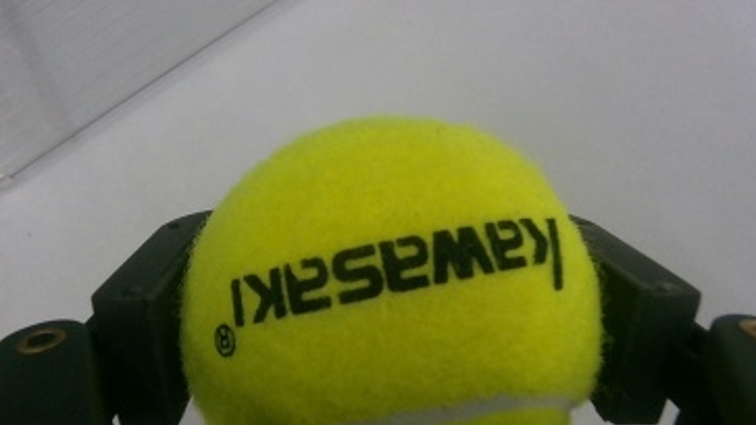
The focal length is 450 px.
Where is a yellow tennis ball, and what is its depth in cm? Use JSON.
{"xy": [392, 328], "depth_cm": 5.8}
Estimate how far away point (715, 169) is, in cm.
15.4
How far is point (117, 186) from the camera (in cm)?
19.0
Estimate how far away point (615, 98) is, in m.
0.16
